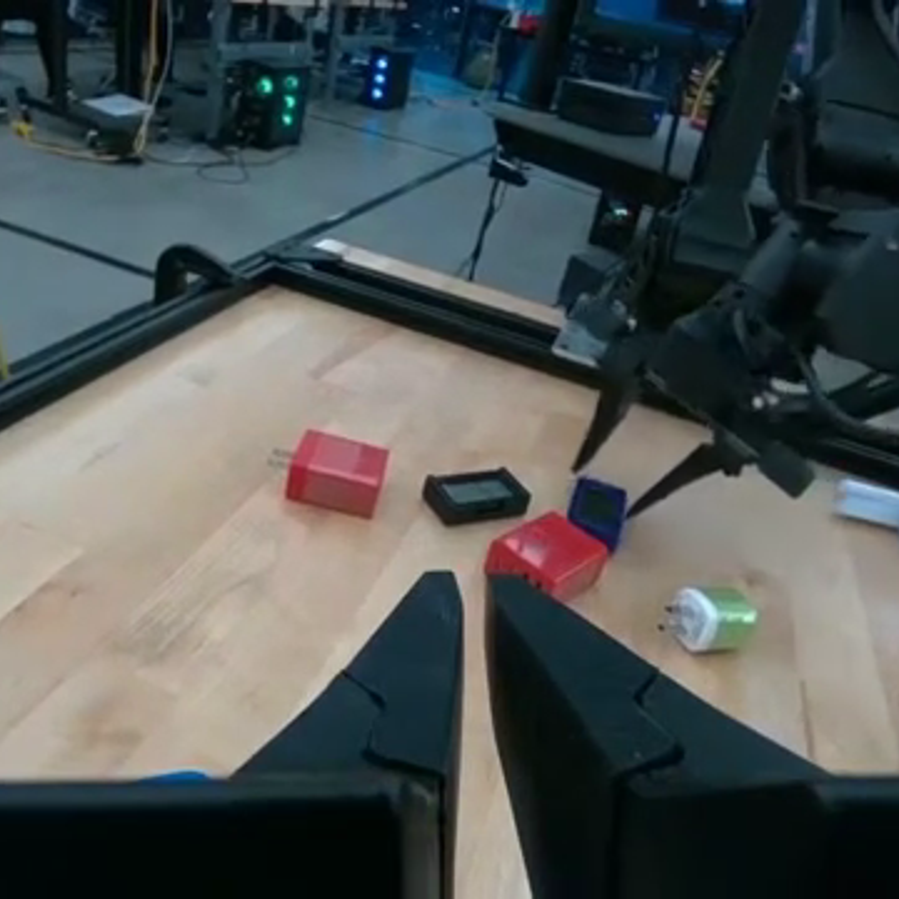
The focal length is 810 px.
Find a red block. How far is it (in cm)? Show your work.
Location: (340, 465)
Opposite edges: (292, 462), (379, 484)
Size in the image = √((379 - 292)² + (484 - 462)²) = 90 px
Actual size ≈ 5.4 cm
Depth = focal length × actual size / size in the image = 810 × 5.4 / 90 = 48.6 cm
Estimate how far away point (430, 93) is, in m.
5.754
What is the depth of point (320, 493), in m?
0.493
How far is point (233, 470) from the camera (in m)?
0.514
